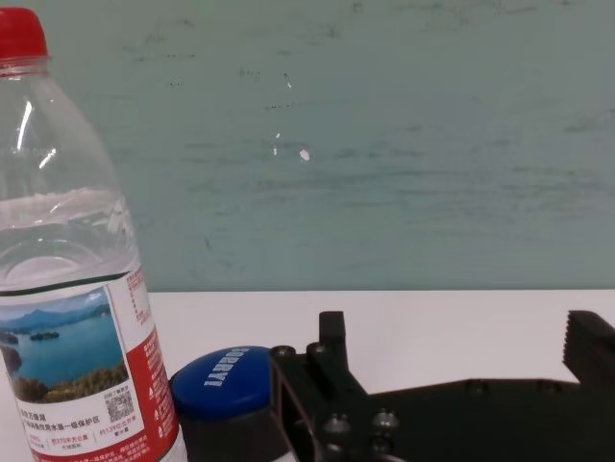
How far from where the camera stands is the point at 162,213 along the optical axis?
555mm

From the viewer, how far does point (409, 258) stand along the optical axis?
50.4 centimetres

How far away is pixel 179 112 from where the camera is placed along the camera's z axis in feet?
1.691

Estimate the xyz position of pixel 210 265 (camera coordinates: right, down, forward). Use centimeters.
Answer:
(-10.1, 2.5, 56.1)

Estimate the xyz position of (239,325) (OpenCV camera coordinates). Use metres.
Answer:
(-0.063, 0.072, 0.483)

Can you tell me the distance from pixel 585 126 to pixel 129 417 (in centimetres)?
37.1

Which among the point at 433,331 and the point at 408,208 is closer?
the point at 433,331

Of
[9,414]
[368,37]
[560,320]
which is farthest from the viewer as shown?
[368,37]

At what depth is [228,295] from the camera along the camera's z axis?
0.552 meters

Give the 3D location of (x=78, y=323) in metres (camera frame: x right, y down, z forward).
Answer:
(-0.091, 0.032, 0.224)

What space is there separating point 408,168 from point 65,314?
321 millimetres

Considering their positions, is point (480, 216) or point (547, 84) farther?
point (480, 216)

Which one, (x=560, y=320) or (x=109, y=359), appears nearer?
(x=109, y=359)

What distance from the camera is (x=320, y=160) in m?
0.496

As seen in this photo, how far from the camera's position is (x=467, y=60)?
1.442 ft

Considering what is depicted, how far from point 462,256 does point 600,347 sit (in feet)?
1.119

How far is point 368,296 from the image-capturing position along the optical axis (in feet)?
1.664

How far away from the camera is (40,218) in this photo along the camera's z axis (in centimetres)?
21.6

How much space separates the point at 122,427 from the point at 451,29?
0.352 metres

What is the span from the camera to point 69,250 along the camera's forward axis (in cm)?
22.1

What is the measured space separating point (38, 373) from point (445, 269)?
0.350 meters

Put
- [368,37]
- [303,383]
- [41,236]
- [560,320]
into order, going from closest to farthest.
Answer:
1. [303,383]
2. [41,236]
3. [560,320]
4. [368,37]

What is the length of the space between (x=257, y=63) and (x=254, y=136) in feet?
0.198
